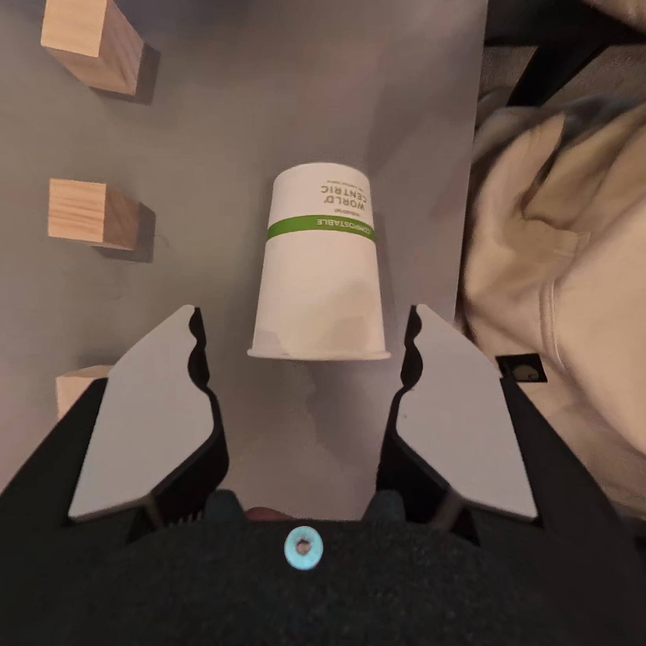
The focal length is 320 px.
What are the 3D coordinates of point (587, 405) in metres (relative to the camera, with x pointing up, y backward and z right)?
(-0.075, -0.297, 0.236)

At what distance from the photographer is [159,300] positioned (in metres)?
0.247

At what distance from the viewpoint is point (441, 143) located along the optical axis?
23.7cm

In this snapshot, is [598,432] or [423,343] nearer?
[423,343]

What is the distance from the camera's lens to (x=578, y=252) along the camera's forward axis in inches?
11.15

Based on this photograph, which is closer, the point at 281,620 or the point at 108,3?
the point at 281,620

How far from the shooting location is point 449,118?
0.235m

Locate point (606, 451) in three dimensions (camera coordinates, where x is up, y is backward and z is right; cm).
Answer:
(-11.7, -29.9, 25.5)

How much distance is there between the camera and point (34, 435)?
0.257 meters

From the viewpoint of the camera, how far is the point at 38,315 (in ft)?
0.816

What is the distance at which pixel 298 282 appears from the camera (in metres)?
0.167

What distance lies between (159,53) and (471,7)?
0.225m

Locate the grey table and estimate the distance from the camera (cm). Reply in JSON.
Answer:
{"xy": [217, 113], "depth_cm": 23.6}

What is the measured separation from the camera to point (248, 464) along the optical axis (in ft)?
0.843

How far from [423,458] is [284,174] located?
178 millimetres

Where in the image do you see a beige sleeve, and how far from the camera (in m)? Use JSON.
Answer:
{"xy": [585, 276], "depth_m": 0.238}

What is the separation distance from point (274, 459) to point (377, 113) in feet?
0.908

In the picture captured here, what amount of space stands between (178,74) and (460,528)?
0.313 m

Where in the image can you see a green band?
(320,224)
